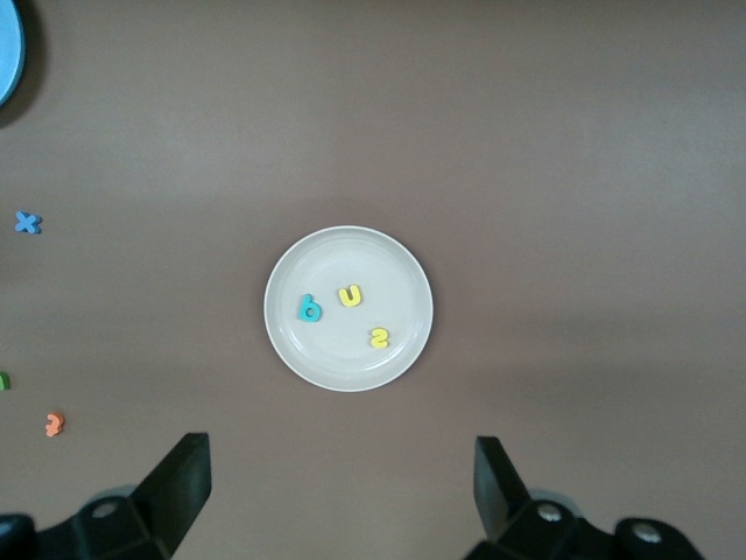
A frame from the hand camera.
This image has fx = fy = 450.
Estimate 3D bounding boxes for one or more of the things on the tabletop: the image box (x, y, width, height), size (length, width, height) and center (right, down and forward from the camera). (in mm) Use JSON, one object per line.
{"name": "white plate", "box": [265, 226, 167, 166], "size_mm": [194, 193, 17], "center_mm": [-30, 36, 545]}

